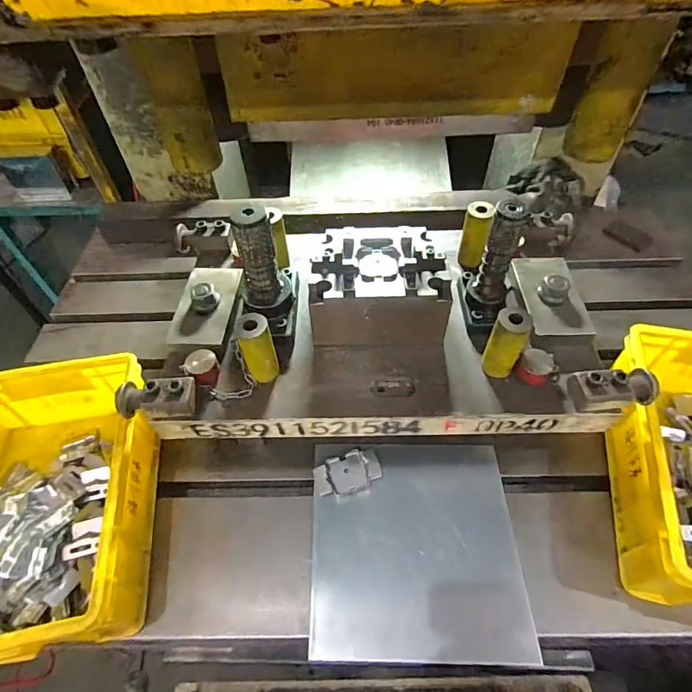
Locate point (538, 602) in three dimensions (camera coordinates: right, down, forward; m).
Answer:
(0.245, 0.325, 0.556)

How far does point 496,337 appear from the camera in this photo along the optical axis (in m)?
0.54

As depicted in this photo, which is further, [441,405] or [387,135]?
[387,135]

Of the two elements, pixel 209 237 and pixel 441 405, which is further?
pixel 209 237

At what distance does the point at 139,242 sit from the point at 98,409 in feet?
1.35

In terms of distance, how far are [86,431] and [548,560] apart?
705 mm

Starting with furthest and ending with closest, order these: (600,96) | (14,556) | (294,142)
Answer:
(294,142) → (14,556) → (600,96)

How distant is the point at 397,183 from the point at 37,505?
1.06 metres

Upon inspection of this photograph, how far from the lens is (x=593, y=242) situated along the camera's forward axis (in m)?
0.93

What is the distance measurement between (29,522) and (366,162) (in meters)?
1.15

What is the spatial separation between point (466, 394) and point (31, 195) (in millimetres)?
1455

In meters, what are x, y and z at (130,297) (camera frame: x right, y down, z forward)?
(-0.434, -0.097, 0.882)

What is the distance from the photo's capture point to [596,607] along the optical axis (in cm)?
53.6

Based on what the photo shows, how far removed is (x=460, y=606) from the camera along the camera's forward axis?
536 millimetres

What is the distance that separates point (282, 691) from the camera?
59.2 cm

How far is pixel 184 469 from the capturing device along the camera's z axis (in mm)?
663

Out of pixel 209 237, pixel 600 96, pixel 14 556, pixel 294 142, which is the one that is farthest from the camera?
pixel 294 142

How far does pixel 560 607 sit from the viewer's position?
0.55 m

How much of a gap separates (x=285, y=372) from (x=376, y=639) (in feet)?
1.11

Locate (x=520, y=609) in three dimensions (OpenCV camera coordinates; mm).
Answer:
(209, 316, 526)

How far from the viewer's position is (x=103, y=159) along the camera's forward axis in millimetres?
1115

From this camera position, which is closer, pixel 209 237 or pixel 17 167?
pixel 209 237

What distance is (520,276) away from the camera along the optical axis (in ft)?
2.15
